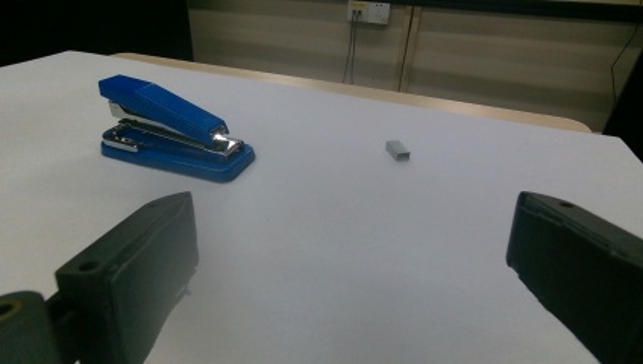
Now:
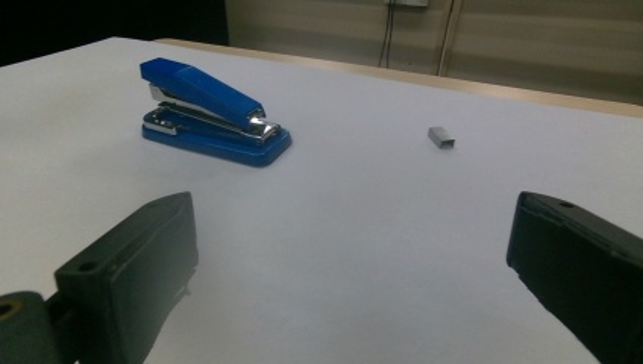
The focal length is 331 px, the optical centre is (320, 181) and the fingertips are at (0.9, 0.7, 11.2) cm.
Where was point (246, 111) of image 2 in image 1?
[209, 128]
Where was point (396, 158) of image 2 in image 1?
[356, 171]
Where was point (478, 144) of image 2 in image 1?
[431, 157]
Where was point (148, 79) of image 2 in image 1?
[107, 96]
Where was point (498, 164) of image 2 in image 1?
[451, 175]
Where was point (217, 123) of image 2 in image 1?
[179, 140]
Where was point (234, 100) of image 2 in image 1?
[196, 117]
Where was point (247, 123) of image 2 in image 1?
[211, 140]
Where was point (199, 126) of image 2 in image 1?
[161, 143]
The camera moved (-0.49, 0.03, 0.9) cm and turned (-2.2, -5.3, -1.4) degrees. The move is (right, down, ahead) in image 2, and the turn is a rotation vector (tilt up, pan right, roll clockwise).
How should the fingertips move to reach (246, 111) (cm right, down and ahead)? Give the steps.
In image 1: (209, 128)
Lens distortion: small
Corrected for the turn = (209, 128) rotated by (2.2, 5.3, 1.4) degrees = (243, 114)
Shift in x = 243 − 246 = -3 px, too small to triangulate
Depth by eye ≈ 25.3 cm
Right of the camera = (x − centre x) × depth ÷ focal length = (246 − 320) × 25.3 ÷ 331 = -5.7 cm
Down from the camera = (y − centre y) × depth ÷ focal length = (111 − 181) × 25.3 ÷ 331 = -5.4 cm
Offset = (right, down, depth) − fingertips = (-5.7, -5.4, 25.3) − (0.9, 0.7, 11.2) = (-6.6, -6.1, 14.1) cm
Between the fingers? no
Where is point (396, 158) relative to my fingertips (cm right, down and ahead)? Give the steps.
In image 1: (356, 171)
Lens distortion: small
Corrected for the turn = (356, 171) rotated by (2.2, 5.3, 1.4) degrees = (388, 159)
Shift in x = 388 − 396 = -8 px, too small to triangulate
Depth by eye ≈ 26.4 cm
Right of the camera = (x − centre x) × depth ÷ focal length = (396 − 320) × 26.4 ÷ 331 = 6.1 cm
Down from the camera = (y − centre y) × depth ÷ focal length = (158 − 181) × 26.4 ÷ 331 = -1.8 cm
Offset = (right, down, depth) − fingertips = (6.1, -1.8, 26.4) − (0.9, 0.7, 11.2) = (5.2, -2.5, 15.2) cm
Between the fingers? no
